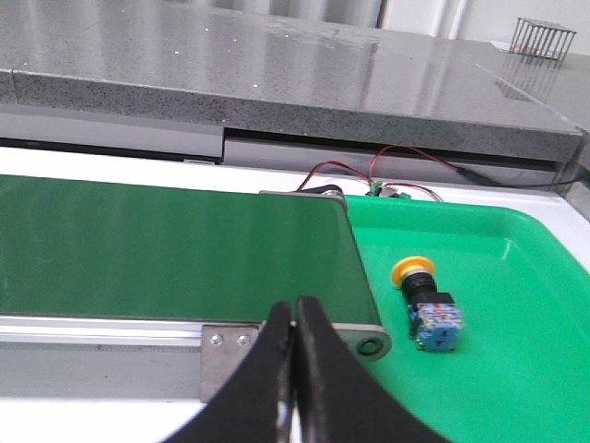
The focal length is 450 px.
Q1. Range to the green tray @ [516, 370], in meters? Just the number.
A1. 0.345

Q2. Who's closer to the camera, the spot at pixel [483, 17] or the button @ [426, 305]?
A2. button @ [426, 305]

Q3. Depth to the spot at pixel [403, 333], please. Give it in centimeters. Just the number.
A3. 36.5

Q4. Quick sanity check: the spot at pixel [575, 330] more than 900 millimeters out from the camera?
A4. No

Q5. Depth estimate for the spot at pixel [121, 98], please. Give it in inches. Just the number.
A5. 19.9

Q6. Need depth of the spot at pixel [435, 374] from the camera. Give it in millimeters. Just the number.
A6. 334

